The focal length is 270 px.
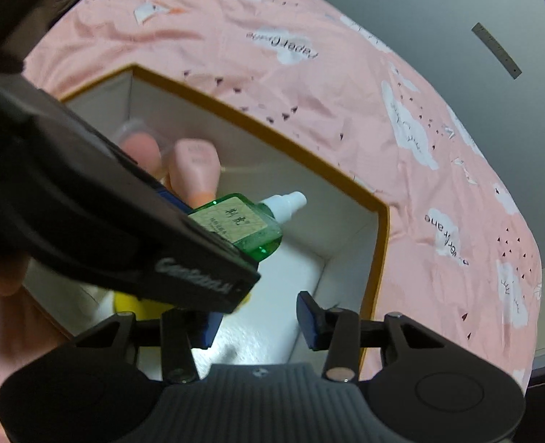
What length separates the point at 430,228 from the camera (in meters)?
0.46

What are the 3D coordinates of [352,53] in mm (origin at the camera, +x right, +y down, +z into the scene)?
(180, -372, 502)

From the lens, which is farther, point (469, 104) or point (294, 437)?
point (469, 104)

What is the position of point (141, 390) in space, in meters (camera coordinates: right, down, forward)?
(-0.028, 0.036, 0.046)

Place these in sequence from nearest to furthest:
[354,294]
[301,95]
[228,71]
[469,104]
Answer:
[354,294], [228,71], [301,95], [469,104]

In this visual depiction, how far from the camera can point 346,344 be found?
0.232ft

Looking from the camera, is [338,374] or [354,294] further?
[354,294]

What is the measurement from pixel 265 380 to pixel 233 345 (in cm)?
19.1

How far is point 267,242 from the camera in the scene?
6.71 inches

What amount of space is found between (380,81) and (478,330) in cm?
56.2

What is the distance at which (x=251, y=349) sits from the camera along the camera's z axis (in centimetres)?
22.9

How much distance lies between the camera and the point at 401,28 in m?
1.26

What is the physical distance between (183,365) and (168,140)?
0.835 ft

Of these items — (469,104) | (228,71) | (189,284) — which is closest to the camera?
(189,284)

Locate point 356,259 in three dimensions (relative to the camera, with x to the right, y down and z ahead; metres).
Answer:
(0.075, 0.033, 0.234)

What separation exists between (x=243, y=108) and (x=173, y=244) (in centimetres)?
31.2

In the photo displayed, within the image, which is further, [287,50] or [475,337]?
[287,50]

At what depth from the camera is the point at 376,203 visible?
23.6 centimetres

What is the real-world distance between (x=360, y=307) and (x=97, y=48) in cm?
47.4

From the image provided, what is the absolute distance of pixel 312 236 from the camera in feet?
0.96

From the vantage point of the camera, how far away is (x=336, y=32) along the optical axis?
1.748ft

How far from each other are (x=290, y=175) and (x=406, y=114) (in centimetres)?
52.1

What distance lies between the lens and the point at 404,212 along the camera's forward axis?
1.406 feet
